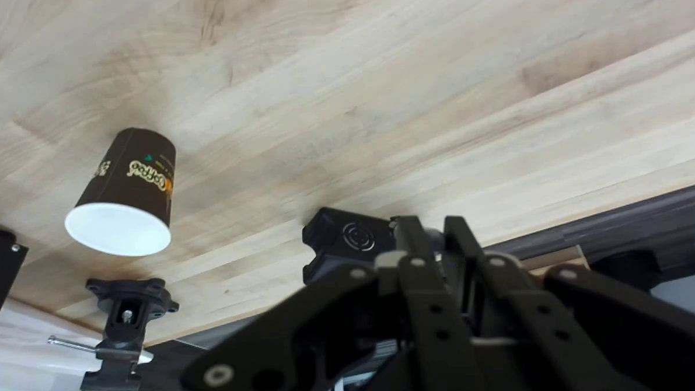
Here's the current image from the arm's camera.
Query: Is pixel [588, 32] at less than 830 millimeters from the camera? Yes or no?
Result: yes
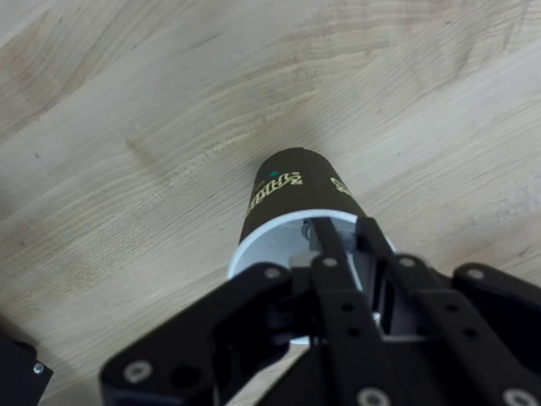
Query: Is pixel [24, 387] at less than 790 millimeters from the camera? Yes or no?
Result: yes
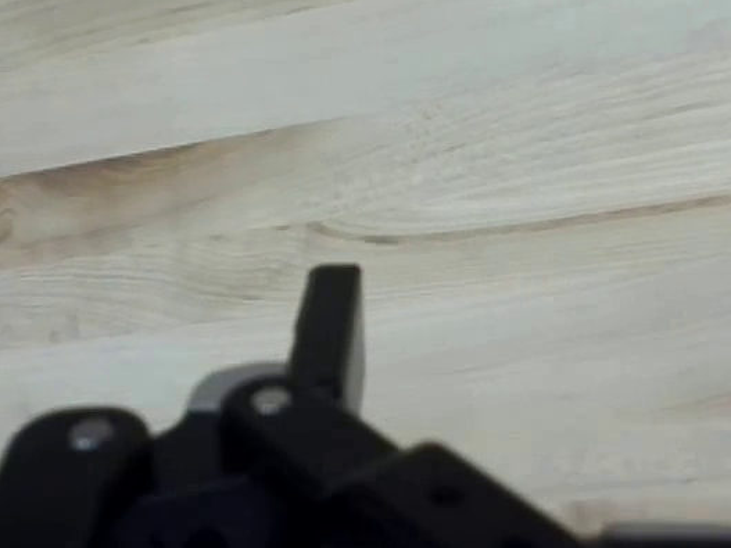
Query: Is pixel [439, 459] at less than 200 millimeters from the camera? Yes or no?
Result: yes
